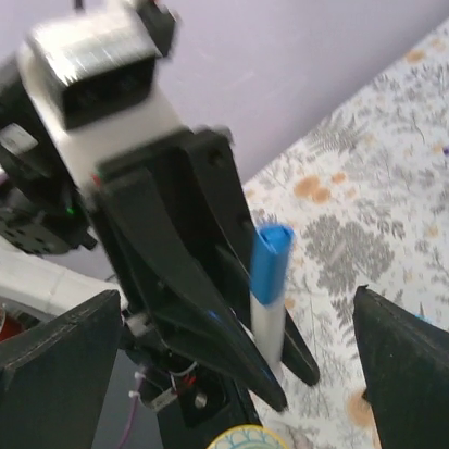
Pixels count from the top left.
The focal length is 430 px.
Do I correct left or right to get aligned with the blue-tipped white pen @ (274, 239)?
Right for the blue-tipped white pen @ (274, 239).
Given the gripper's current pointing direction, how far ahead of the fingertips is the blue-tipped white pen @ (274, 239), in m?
0.006 metres.
